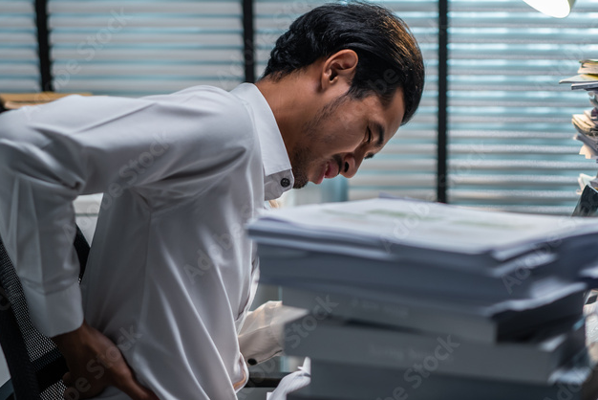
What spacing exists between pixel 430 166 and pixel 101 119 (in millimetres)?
1711

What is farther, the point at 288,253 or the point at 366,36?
the point at 366,36

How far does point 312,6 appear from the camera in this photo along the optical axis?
2.53 meters

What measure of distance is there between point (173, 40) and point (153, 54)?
8 cm

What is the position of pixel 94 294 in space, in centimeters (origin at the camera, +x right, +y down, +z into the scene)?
(-32, 15, 120)

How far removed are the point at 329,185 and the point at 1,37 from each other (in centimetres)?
123

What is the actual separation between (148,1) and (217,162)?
5.41ft

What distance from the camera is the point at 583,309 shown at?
2.56ft

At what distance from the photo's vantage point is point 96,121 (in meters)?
1.03

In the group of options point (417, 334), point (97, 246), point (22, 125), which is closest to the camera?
point (417, 334)

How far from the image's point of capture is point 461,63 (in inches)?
99.8

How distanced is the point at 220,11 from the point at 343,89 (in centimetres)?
136

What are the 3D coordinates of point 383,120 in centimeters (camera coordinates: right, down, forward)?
(16, -15, 140)

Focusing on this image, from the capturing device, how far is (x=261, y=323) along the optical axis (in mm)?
1501

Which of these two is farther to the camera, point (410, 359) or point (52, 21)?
point (52, 21)

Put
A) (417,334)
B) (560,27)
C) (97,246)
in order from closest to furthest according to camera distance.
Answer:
(417,334) → (97,246) → (560,27)

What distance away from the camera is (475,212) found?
2.66 ft

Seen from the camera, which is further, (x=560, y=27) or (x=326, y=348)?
(x=560, y=27)

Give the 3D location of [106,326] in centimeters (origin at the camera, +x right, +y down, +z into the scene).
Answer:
(-30, 20, 118)

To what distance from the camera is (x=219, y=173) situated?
3.67 feet

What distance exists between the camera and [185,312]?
45.4 inches

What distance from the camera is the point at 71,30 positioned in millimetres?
2623

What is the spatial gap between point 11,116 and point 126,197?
0.21m
